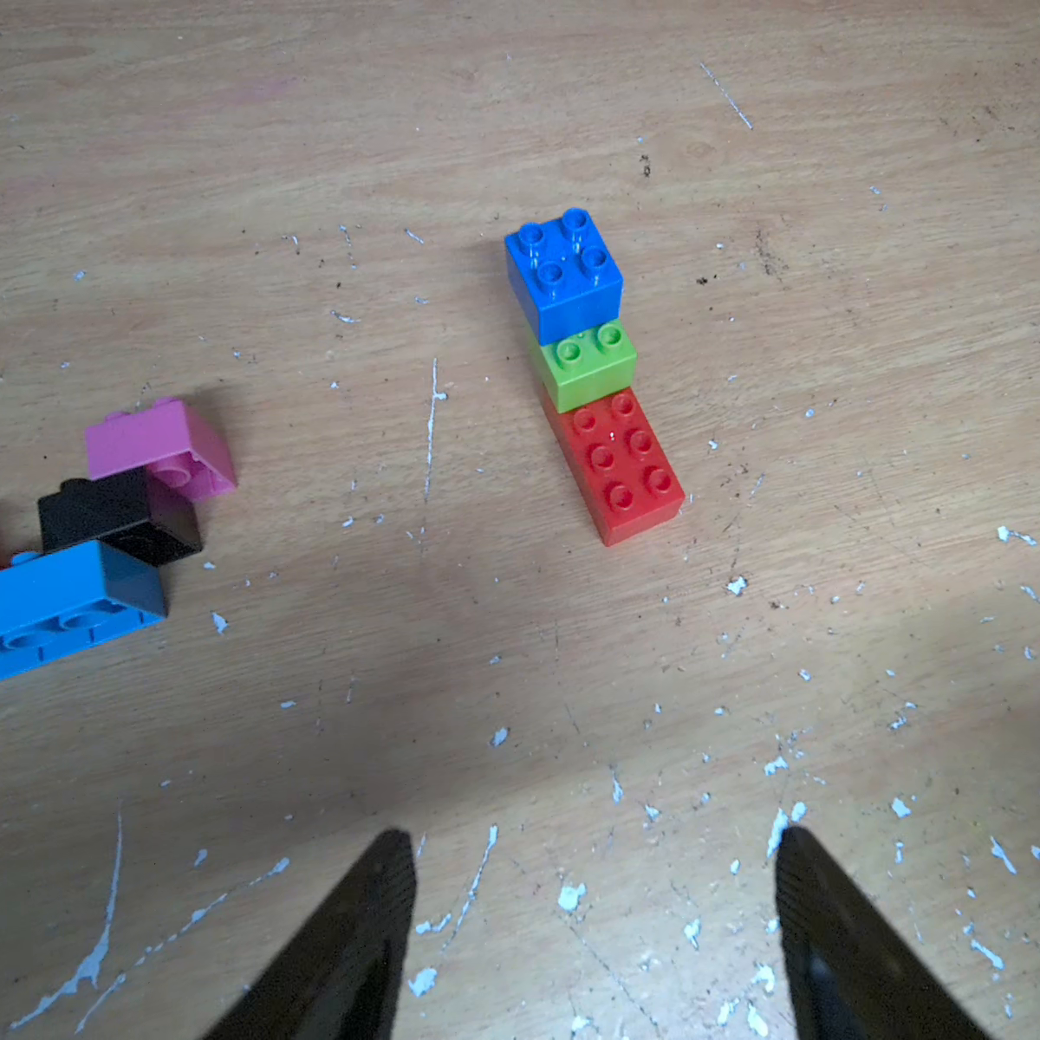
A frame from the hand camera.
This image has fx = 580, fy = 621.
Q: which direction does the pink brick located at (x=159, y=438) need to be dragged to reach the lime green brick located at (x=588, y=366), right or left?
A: Right.
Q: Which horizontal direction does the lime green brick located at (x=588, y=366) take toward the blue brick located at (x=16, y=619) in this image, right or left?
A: Left.
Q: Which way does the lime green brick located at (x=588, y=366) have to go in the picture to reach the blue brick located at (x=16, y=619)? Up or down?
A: Down.
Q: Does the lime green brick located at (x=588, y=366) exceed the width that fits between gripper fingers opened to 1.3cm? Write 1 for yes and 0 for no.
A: 1
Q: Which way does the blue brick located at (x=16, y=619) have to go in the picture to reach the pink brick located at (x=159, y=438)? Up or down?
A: Up.
